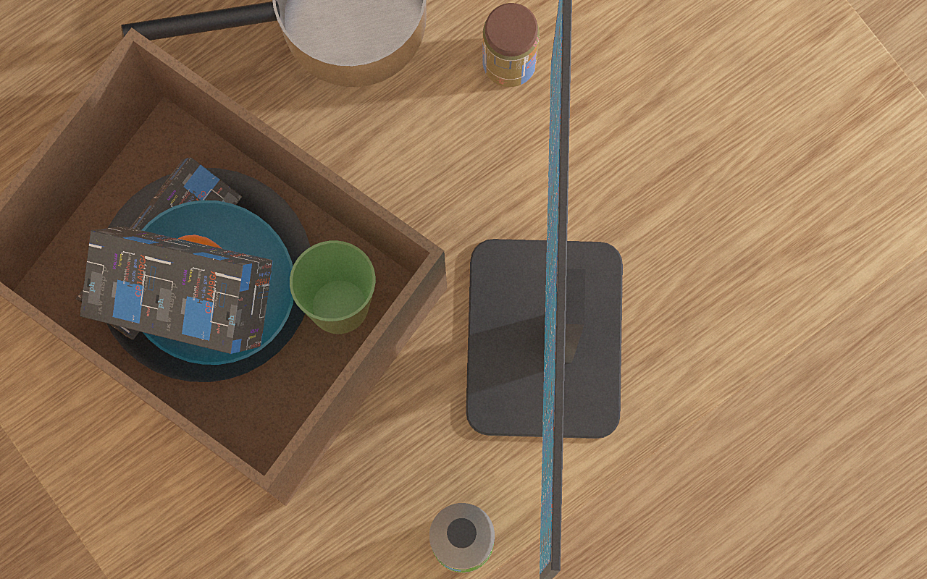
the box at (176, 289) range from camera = 2.1 m
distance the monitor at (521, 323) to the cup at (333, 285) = 0.2 m
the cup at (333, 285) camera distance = 2.3 m
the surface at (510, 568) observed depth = 3.0 m
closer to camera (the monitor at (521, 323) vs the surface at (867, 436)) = The monitor at (521, 323)
